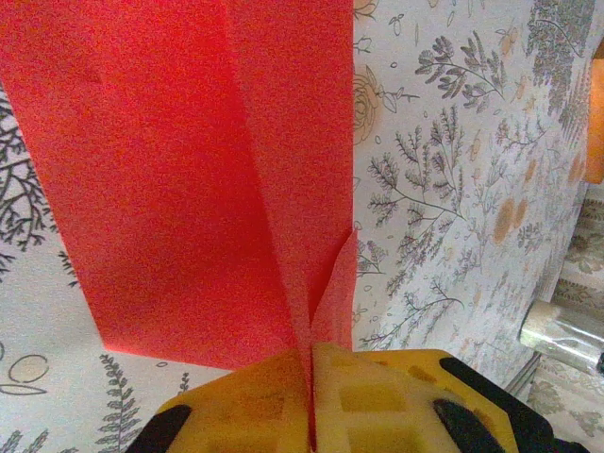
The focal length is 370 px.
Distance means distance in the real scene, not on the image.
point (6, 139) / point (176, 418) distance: 6.2 centimeters
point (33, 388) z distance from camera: 8.6 centimeters
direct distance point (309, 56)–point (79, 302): 9.1 centimeters
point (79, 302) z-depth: 8.9 centimeters
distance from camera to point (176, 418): 6.0 centimeters
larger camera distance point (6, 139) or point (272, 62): point (272, 62)
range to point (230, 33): 8.8 centimeters
